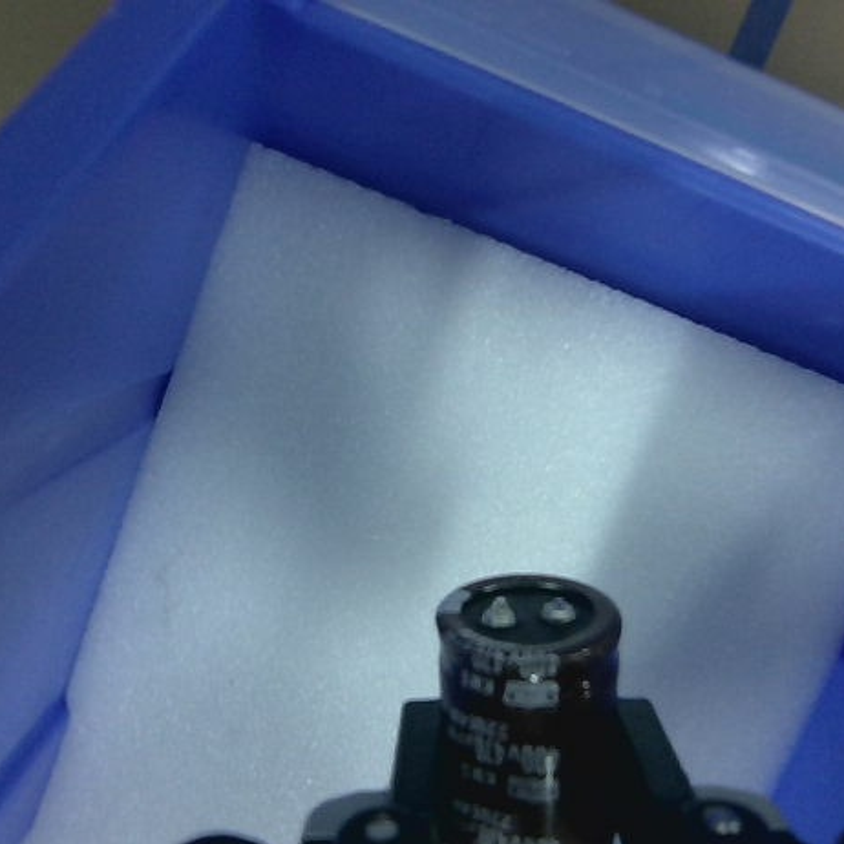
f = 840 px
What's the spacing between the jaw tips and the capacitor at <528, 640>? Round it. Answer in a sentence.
Distance from the claw tips to the capacitor at <528, 640> is estimated at 3cm.
